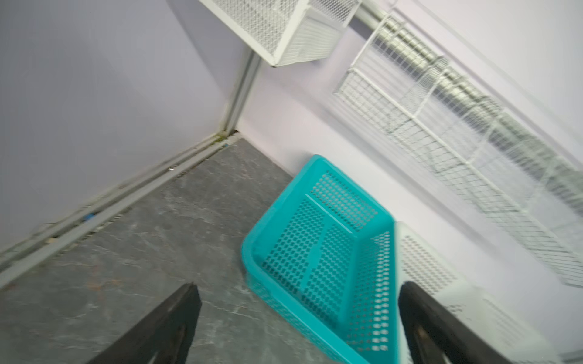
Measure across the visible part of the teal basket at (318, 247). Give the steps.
Actual size ≈ 25.0 cm
Edge pixels: (270, 207), (396, 317)
Size in the image = sqrt((396 - 270)^2 + (317 - 207)^2) = 167 px
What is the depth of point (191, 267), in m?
0.313
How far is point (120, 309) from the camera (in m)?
0.246
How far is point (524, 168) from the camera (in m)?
0.428
